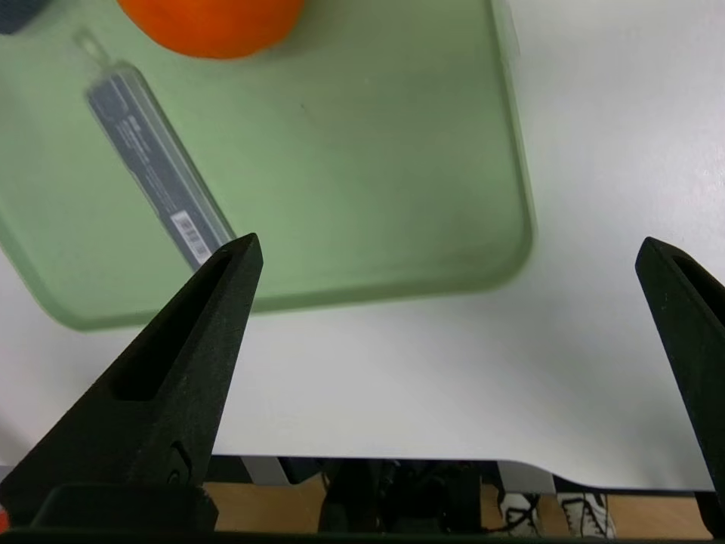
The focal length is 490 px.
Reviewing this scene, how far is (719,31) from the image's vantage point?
0.186 meters

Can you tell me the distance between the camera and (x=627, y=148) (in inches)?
8.53

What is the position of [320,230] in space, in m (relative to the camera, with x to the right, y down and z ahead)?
(-0.024, -0.024, 0.294)

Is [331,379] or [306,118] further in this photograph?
[331,379]

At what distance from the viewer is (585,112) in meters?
0.216

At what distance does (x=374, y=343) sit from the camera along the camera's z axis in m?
0.322

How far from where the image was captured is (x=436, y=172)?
0.253 meters

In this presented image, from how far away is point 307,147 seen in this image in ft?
0.893

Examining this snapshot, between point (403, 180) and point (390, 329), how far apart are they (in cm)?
10.0

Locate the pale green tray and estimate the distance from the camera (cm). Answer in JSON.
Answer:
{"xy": [371, 189], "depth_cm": 27.0}

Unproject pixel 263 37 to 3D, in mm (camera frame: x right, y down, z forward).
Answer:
(-41, -98, 209)

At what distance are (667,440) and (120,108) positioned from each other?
37.4 centimetres

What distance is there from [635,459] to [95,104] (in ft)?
1.274

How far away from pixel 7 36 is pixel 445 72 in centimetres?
26.5

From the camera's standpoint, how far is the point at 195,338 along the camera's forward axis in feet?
0.283

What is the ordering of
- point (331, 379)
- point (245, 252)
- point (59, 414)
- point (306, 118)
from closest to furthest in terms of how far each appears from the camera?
point (245, 252), point (306, 118), point (331, 379), point (59, 414)

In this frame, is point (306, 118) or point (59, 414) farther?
point (59, 414)

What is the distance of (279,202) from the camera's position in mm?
295
